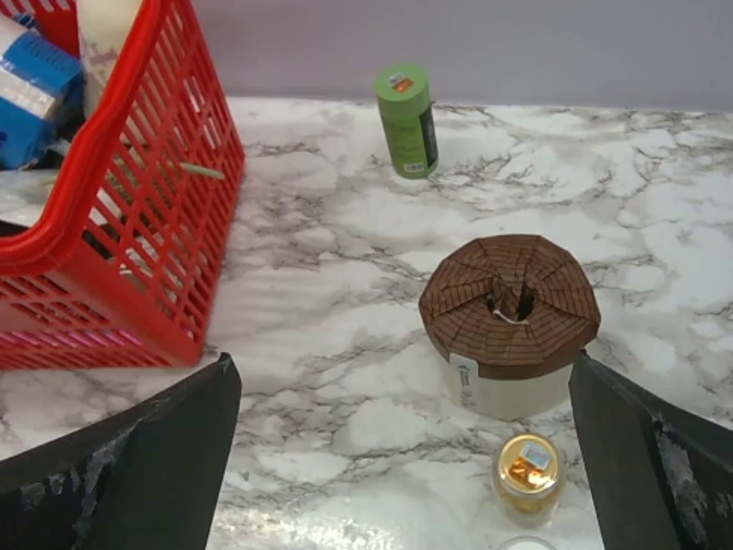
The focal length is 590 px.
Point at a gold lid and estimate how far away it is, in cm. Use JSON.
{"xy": [528, 463], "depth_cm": 36.6}
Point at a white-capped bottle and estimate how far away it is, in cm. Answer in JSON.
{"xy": [108, 2], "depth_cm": 44.7}
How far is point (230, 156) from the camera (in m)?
0.595
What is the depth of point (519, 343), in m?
0.390
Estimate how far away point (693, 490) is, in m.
0.082
